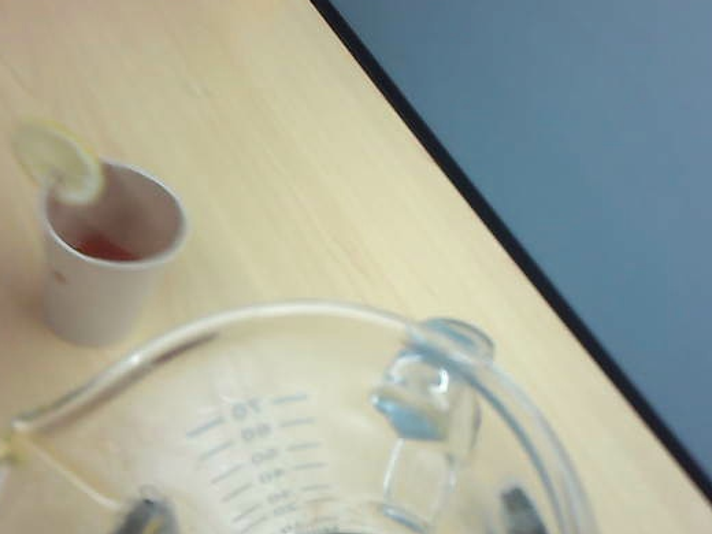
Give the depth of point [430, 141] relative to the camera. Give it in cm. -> approximately 221.7 centimetres
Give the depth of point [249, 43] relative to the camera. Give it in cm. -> approximately 69.7 centimetres
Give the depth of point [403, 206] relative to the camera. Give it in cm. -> approximately 62.5 centimetres
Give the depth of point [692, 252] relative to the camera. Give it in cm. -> approximately 155.5 centimetres
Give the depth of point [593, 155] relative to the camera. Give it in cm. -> approximately 172.6 centimetres
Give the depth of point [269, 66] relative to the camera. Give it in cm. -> approximately 68.5 centimetres
